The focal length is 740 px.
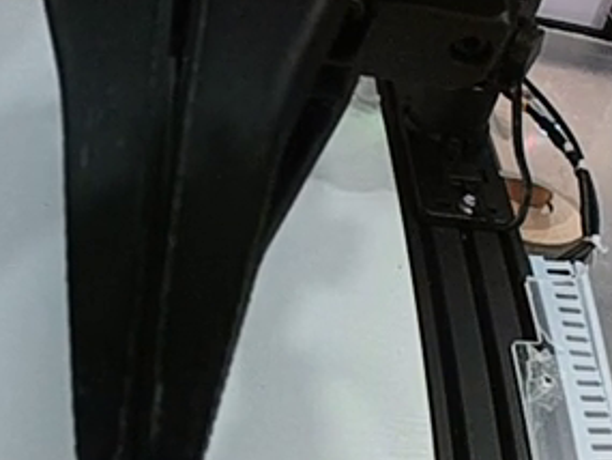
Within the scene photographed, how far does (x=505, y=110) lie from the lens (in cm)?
60.2

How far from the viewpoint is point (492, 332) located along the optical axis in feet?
1.469

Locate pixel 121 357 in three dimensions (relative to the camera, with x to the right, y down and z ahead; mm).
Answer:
(-16, 11, 61)

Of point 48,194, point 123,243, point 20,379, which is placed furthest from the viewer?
point 48,194

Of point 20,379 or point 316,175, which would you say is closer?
point 20,379

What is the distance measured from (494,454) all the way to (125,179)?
0.374 meters

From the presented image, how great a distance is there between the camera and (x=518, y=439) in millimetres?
401

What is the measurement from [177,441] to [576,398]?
0.411m

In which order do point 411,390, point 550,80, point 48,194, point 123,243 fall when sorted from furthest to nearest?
point 550,80
point 48,194
point 411,390
point 123,243

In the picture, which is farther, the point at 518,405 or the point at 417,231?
the point at 417,231

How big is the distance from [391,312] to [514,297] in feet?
0.289

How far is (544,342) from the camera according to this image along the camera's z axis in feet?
1.473

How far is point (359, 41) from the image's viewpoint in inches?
4.37

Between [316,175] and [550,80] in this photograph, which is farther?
[550,80]

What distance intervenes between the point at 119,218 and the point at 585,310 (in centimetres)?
46.4

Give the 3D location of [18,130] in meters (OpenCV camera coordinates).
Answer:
(-0.201, -0.073, 0.491)

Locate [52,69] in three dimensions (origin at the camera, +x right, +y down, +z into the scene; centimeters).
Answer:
(-19.4, -12.7, 54.3)

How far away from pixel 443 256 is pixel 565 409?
128mm

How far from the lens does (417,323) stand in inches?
17.46

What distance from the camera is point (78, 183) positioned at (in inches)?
2.42

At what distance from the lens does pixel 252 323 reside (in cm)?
41.9

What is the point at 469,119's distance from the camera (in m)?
0.529
